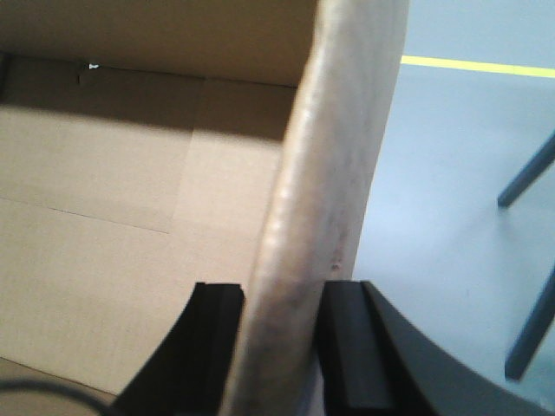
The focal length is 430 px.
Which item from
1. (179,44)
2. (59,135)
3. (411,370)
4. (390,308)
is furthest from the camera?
(59,135)

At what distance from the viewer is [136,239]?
33.0 centimetres

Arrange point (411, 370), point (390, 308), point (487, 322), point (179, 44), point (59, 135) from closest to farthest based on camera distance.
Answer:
1. point (411, 370)
2. point (390, 308)
3. point (179, 44)
4. point (59, 135)
5. point (487, 322)

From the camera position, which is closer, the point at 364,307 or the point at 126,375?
the point at 364,307

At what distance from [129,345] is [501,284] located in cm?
110.0

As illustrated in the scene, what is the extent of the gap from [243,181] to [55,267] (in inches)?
6.83

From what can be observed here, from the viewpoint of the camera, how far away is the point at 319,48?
101 millimetres

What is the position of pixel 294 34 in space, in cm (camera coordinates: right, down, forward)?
(1.0, -9.1, 24.4)

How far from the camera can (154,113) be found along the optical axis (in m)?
0.358

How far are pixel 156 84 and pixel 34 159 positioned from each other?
13.5 centimetres

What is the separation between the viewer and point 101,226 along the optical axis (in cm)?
35.1

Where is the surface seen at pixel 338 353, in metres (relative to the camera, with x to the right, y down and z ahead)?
(0.012, 0.033, 0.087)

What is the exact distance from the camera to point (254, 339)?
3.45 inches

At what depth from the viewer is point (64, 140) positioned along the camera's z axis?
38.0cm

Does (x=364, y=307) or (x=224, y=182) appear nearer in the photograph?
(x=364, y=307)

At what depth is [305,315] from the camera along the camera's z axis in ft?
0.317

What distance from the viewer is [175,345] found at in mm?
89

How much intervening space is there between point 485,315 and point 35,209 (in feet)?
3.315

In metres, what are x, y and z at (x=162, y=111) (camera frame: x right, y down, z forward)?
(-0.095, -0.069, 0.356)

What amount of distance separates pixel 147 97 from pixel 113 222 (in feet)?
0.356

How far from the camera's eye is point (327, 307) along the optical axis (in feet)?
0.332

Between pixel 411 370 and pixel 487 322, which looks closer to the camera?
pixel 411 370

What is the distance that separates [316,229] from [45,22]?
30.5 cm
